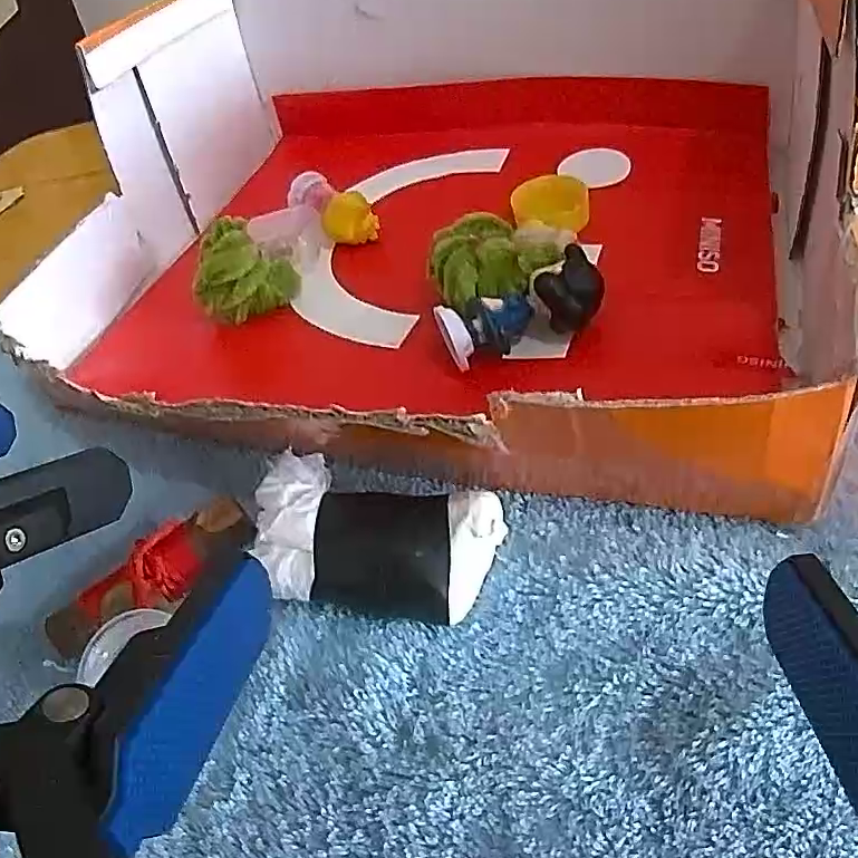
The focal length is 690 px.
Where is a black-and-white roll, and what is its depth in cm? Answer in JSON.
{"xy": [397, 556], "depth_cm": 15.5}
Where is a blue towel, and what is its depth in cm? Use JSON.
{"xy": [547, 852], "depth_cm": 11.8}
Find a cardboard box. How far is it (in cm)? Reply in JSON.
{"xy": [615, 7], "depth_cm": 27.0}
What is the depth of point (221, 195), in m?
0.32
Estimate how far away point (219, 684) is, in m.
0.09
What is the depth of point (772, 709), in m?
0.13
